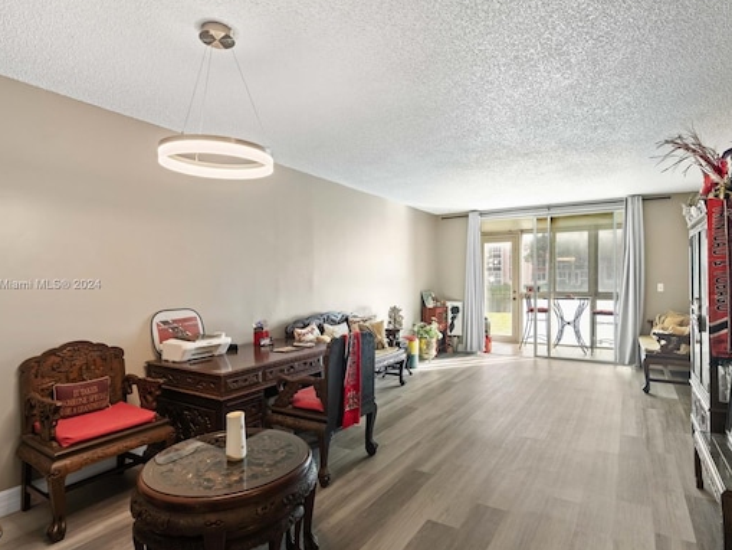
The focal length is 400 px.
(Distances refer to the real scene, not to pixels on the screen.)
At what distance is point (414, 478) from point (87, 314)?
2.67 m

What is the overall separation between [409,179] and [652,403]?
3.89 meters

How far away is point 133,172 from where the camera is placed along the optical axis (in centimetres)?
325

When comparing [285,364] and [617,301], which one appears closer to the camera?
[285,364]

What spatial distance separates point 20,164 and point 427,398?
4.30 m

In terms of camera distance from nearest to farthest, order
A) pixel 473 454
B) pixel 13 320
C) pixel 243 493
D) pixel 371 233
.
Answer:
pixel 243 493
pixel 13 320
pixel 473 454
pixel 371 233

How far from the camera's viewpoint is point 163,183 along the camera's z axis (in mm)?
3449

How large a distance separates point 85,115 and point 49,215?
78 cm

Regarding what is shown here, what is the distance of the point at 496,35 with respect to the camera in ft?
6.87

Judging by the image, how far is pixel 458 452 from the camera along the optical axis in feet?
10.9

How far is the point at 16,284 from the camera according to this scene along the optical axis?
2.65 m

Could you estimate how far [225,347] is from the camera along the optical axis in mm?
3465

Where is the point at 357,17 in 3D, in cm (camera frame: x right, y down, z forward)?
(-4, -124, 198)

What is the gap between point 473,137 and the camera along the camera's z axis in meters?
3.61

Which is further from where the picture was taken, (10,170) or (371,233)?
(371,233)

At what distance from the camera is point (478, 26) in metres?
2.03

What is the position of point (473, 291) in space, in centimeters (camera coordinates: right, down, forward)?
(209, 33, 768)

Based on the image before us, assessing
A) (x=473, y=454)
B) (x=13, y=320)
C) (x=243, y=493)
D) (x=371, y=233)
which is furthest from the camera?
(x=371, y=233)

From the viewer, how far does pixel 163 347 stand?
3216 mm

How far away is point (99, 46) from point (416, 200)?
493cm

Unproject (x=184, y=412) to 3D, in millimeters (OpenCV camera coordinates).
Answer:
(-1362, 1038, 3039)

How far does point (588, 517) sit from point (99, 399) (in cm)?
328
